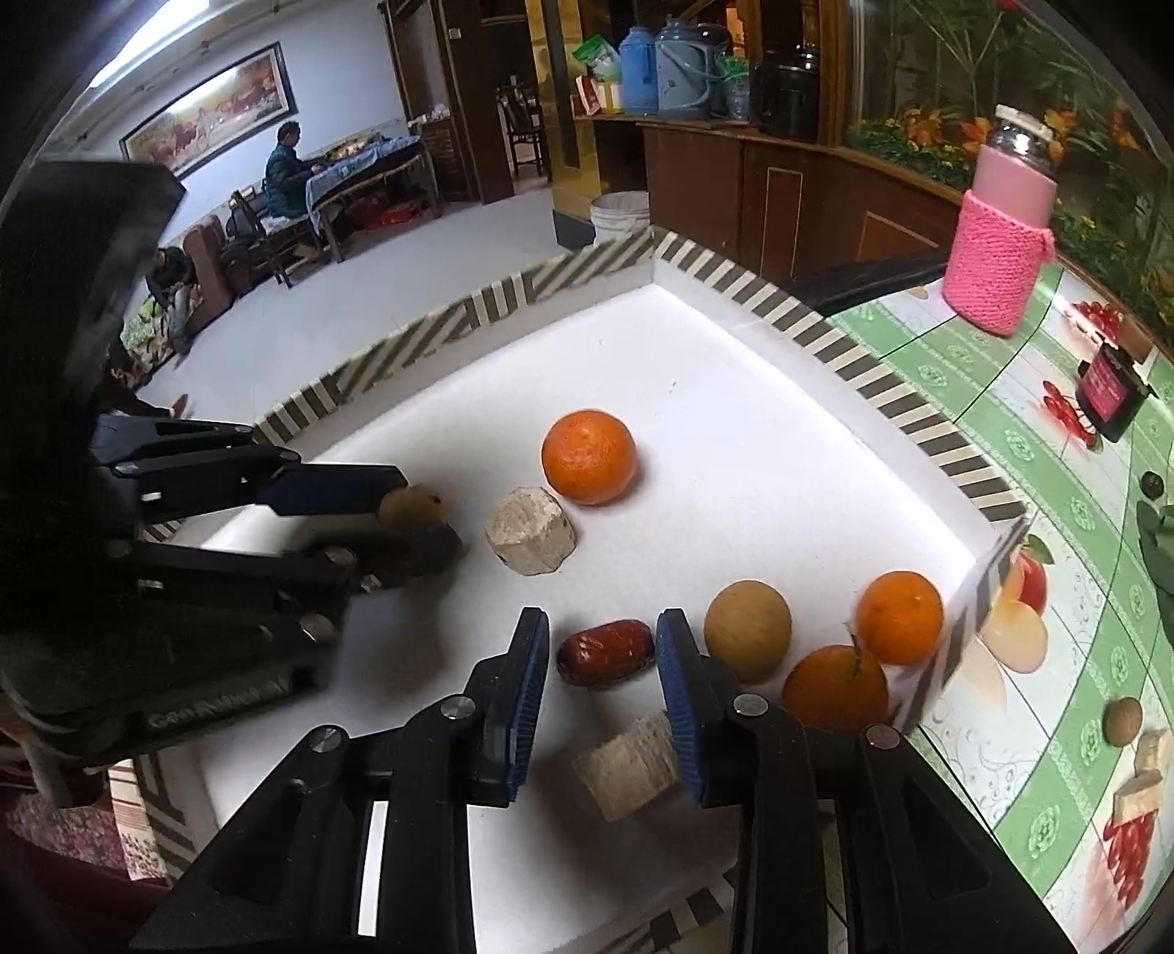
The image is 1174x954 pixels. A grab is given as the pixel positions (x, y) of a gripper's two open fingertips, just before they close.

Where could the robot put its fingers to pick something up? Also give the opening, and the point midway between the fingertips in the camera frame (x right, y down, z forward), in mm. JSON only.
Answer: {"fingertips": [[536, 420], [660, 541]], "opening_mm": 72, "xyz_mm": [-3, -11, 160]}

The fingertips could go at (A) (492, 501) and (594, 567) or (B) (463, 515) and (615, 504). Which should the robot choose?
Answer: A

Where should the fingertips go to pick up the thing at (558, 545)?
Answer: [[503, 484], [575, 605]]

